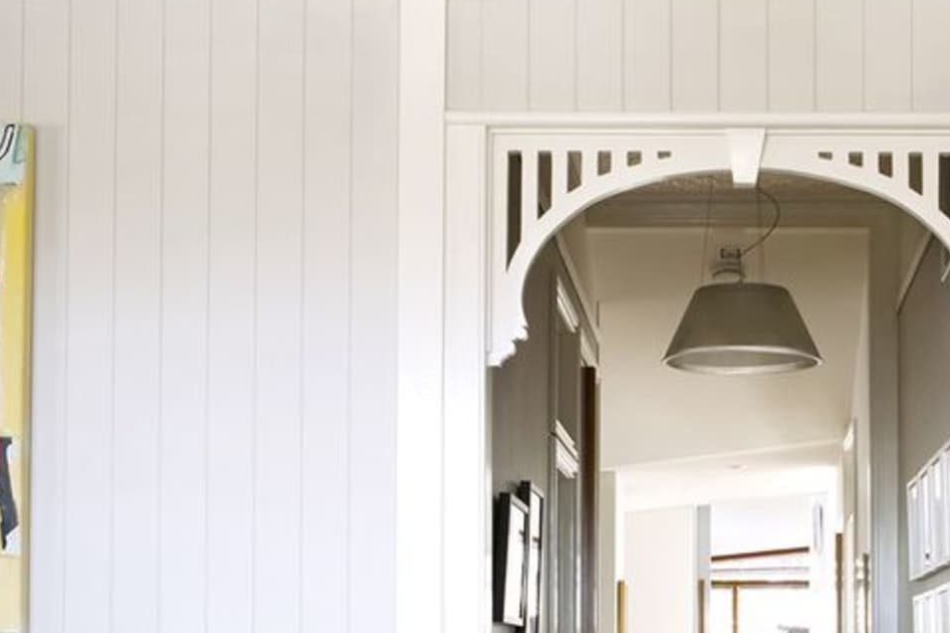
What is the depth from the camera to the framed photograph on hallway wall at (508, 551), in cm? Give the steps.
Edges: (510, 489), (510, 629)
Actual size parallel to the image plane ≈ 35.6 cm
Size in the image = 629 - 489 = 140 px
Focal length ≈ 1850 px
Distance from the camera = focal length × actual size / size in the image = 1850 × 35.6 / 140 = 470.4 cm
